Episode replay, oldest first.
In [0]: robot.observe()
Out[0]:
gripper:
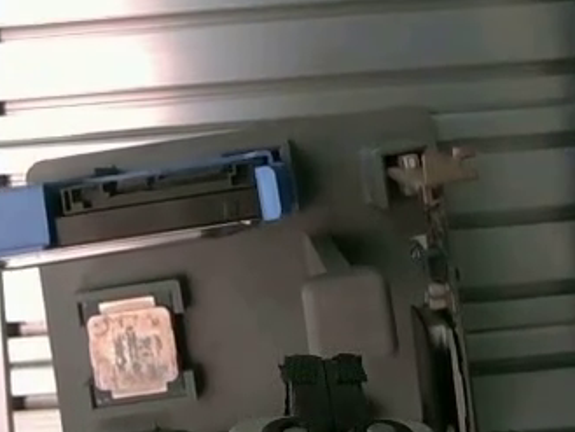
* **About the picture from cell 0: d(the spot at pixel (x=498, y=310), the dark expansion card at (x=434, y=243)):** 9.4 cm
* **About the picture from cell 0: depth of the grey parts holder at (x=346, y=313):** 23.1 cm
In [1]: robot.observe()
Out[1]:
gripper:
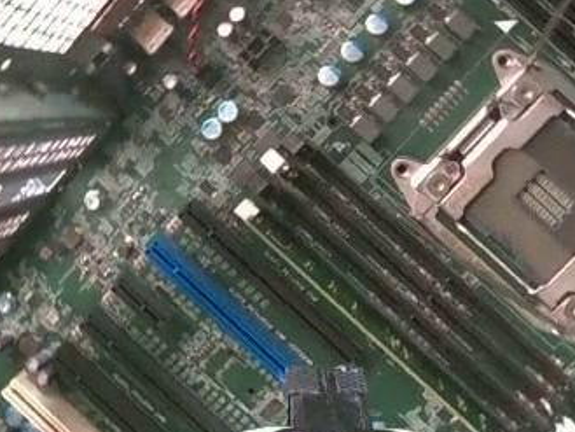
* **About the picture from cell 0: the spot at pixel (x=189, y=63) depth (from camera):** 36.5 cm
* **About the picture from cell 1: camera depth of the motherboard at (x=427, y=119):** 26.2 cm
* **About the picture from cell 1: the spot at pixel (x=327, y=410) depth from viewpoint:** 12.6 cm
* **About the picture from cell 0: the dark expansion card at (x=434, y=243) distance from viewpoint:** 30.9 cm
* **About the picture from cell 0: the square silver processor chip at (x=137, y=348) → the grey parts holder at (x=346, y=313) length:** 16.1 cm
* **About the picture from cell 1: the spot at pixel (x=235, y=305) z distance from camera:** 27.7 cm
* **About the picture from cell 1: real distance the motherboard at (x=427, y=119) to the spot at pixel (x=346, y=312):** 8.1 cm
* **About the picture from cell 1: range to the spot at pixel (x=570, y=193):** 25.9 cm
